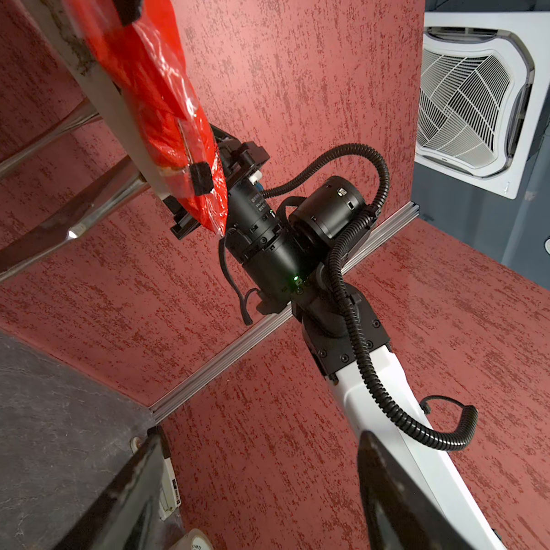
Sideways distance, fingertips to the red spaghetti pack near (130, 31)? left 1.5 in
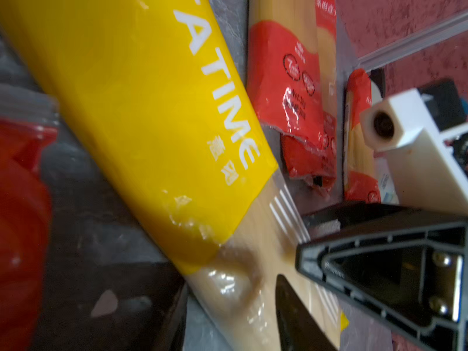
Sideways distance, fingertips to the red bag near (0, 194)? left 1.9 in
